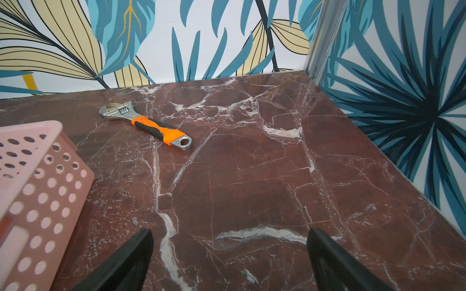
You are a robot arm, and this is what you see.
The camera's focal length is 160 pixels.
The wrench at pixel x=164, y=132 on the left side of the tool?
yes

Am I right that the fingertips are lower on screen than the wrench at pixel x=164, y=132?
Yes.

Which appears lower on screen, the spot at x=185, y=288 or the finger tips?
The spot at x=185, y=288.

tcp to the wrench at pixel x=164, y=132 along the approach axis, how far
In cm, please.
Approximately 17.2cm.

